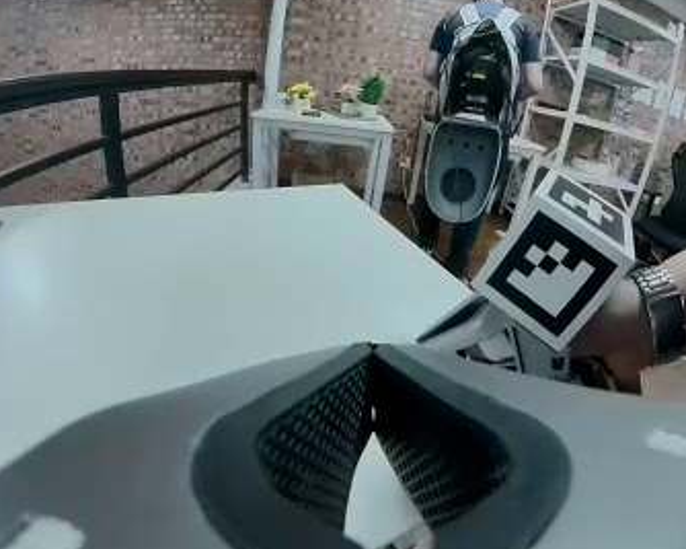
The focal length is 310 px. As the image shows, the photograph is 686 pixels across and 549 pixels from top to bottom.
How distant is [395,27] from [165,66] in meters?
1.93

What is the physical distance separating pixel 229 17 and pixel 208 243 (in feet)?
8.00

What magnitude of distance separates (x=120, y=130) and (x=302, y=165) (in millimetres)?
1645

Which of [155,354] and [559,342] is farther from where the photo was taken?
[155,354]

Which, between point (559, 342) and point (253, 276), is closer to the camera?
point (559, 342)

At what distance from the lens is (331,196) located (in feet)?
2.06

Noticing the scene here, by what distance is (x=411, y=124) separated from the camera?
87.94 inches

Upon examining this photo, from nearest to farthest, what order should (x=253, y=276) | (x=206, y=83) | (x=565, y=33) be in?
(x=253, y=276) → (x=206, y=83) → (x=565, y=33)

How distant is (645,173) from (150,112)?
426.2cm

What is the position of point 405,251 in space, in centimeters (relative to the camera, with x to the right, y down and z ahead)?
(9.7, -3.3, 47.7)

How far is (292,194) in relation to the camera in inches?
24.47

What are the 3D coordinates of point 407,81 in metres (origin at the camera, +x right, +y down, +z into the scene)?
(0.489, -1.477, 2.039)

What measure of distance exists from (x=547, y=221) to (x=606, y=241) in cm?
2.9

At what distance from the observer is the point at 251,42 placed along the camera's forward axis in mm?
1928

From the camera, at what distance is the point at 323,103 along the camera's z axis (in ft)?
7.16

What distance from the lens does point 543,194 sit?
0.13 metres

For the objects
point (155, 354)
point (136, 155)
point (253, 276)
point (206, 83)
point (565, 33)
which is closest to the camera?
point (155, 354)

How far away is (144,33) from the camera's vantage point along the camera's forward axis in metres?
1.86

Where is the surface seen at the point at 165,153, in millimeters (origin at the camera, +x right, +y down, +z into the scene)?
(-1645, -1021, 2495)

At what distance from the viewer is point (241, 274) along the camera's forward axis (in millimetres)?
399

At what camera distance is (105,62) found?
1.98 m

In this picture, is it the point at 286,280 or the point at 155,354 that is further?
the point at 286,280

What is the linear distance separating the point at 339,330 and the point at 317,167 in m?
2.32
